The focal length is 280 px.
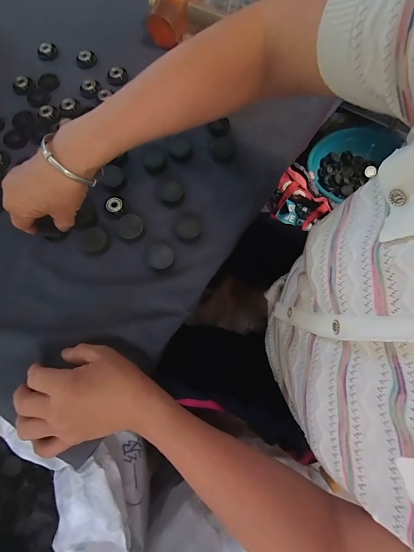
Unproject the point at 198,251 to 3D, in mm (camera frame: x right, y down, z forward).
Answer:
(-11, -31, 358)

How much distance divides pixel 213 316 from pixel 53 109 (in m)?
0.511

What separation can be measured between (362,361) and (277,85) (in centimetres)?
25.3

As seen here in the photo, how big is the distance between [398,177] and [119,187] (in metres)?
0.319

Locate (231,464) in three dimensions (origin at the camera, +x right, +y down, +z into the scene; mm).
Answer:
(23, 173, 256)

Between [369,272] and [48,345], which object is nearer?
[369,272]

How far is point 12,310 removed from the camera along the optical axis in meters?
0.336

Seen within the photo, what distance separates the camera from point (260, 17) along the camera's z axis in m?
0.230

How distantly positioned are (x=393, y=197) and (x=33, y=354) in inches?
15.13

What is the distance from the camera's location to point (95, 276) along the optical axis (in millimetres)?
345

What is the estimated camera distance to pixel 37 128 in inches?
16.26

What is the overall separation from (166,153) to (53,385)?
31.6 centimetres

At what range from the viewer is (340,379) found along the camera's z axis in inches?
8.84

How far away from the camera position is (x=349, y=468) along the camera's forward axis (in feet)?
0.670

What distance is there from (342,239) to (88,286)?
28.6 centimetres

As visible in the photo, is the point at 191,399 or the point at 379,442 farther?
the point at 191,399

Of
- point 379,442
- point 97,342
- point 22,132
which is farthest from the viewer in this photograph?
point 22,132

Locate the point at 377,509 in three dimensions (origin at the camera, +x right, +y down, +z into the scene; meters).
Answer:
(0.111, 0.152, 0.182)

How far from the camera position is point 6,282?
13.62 inches

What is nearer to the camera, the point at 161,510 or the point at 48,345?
the point at 48,345

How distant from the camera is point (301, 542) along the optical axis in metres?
0.222

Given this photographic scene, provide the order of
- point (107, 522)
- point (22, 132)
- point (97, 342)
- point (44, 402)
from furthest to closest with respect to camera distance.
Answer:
point (22, 132) > point (107, 522) > point (97, 342) > point (44, 402)

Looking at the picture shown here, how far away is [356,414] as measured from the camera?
204 millimetres
